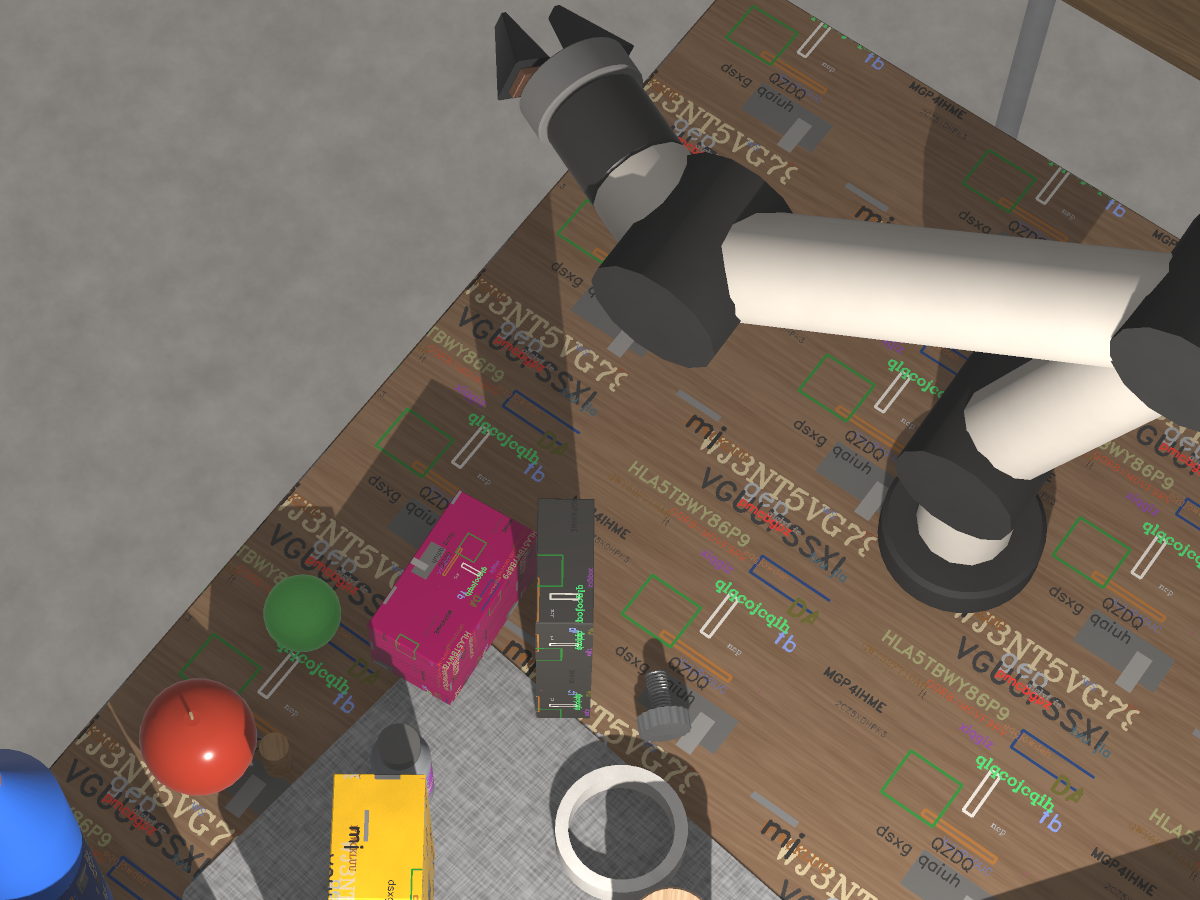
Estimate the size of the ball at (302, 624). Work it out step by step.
Actual span ≈ 5.5 cm
Opposite edges: (302, 575), (302, 651)
Apparent span = 651 - 575 = 76 px
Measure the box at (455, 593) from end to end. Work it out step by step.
Actual span ≈ 14.0 cm
Opposite edges: (401, 677), (506, 516)
Apparent span = √((506 - 401)² + (677 - 516)²) = 192 px
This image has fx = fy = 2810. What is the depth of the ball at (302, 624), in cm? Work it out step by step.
Distance = focal length × actual span / apparent span = 2810 × 5.5 / 76 = 203.4 cm
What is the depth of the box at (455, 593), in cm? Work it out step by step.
Distance = focal length × actual span / apparent span = 2810 × 14.0 / 192 = 204.9 cm
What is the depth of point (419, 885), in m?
1.820
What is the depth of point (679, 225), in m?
1.764
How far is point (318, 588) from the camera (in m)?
2.045
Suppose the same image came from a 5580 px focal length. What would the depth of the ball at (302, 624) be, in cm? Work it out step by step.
Distance = focal length × actual span / apparent span = 5580 × 5.5 / 76 = 403.8 cm
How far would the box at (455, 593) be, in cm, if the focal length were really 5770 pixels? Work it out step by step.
Distance = focal length × actual span / apparent span = 5770 × 14.0 / 192 = 420.7 cm
